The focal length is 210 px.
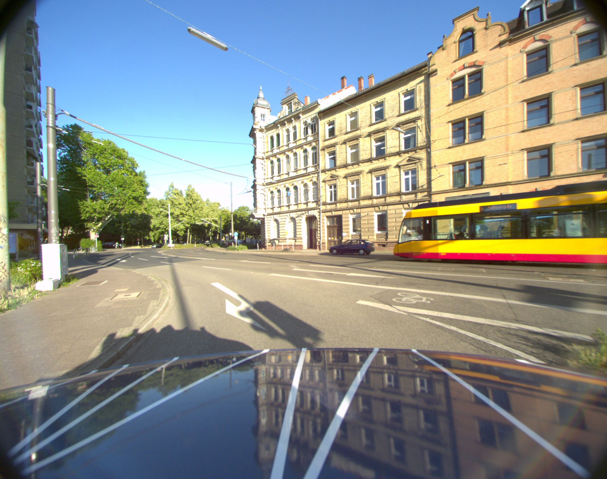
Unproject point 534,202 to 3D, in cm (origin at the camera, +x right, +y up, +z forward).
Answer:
(969, 166, 899)

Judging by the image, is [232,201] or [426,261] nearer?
[426,261]

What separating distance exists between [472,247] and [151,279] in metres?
14.8

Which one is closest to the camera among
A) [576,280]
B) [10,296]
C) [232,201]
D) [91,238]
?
[10,296]

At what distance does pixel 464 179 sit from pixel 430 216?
9028mm

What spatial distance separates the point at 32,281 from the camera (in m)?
7.34

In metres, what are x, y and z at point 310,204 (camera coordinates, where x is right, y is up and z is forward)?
(0.73, 4.49, 25.49)

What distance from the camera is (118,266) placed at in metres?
15.7

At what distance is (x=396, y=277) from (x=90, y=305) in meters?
9.48

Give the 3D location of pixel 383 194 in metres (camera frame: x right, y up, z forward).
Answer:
(7.84, 4.67, 21.10)

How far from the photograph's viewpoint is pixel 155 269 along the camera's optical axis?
43.7ft

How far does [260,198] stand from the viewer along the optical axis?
2990cm

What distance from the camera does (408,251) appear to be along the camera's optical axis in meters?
12.3

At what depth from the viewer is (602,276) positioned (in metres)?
7.39

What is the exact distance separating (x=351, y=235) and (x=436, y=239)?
1153cm

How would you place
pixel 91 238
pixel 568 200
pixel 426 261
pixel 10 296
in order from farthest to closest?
pixel 91 238 → pixel 426 261 → pixel 568 200 → pixel 10 296

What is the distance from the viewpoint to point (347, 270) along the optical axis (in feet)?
33.4

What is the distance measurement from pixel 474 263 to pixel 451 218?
322cm

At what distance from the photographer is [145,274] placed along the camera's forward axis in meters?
11.5

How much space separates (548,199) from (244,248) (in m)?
33.4

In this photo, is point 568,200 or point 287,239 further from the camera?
point 287,239

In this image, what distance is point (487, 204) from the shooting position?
996 cm

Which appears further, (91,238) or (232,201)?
(91,238)
